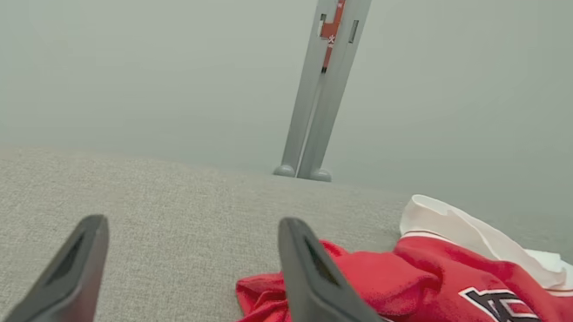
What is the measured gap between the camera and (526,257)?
0.338 m

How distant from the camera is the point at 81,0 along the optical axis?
25.36 inches

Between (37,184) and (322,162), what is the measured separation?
0.553 m

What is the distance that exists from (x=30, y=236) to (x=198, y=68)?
49.0 centimetres

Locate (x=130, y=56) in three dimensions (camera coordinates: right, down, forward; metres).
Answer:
(-0.258, -0.178, 0.690)

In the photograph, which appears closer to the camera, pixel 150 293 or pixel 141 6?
pixel 150 293

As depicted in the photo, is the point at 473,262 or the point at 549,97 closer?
the point at 473,262

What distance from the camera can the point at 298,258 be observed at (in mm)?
90

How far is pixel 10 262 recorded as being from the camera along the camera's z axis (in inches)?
9.79

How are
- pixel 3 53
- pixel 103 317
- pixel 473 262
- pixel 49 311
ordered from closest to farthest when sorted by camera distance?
pixel 49 311 → pixel 103 317 → pixel 473 262 → pixel 3 53

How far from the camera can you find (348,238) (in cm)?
36.5

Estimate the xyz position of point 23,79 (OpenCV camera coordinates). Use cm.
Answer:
(-45.2, -14.9, 67.2)

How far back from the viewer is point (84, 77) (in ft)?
2.260

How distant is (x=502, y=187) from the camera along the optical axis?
35.06 inches

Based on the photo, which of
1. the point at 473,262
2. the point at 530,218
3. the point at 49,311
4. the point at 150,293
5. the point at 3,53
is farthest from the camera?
the point at 3,53

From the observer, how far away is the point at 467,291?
0.261 m

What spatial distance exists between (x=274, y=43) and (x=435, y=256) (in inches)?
20.16

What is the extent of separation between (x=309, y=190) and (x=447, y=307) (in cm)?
20.8

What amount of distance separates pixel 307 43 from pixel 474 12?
25.0 cm

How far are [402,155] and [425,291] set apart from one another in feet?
1.924

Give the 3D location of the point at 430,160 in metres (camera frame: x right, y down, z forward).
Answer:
(0.250, 0.002, 0.846)

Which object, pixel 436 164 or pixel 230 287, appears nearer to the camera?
pixel 230 287

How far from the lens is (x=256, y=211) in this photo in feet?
1.238
